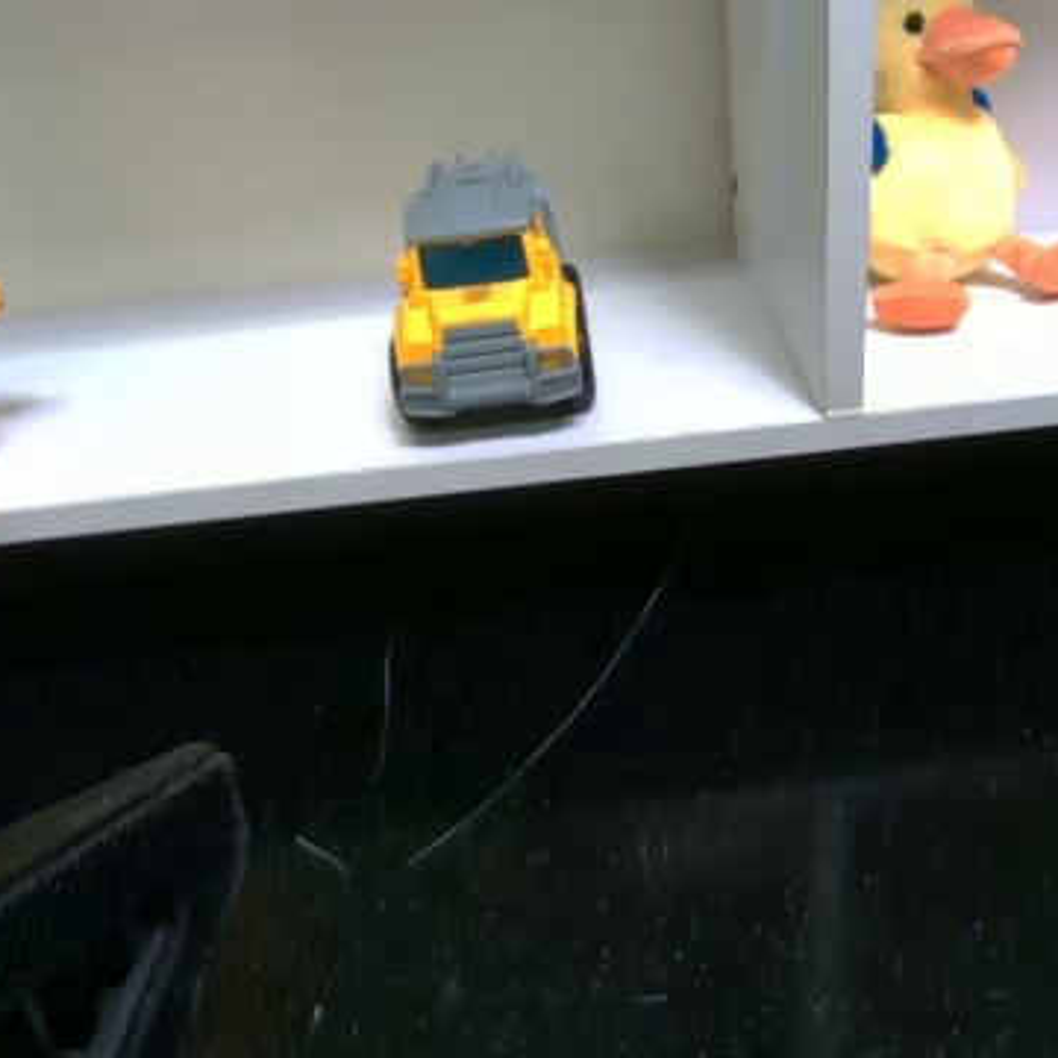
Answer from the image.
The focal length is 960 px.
The z-distance from the camera to the yellow truck near (489, 295) is 285 mm.
For the yellow truck near (489, 295), the width is 54 mm.
The yellow plush duck near (947, 163) sits 341 mm from the camera.
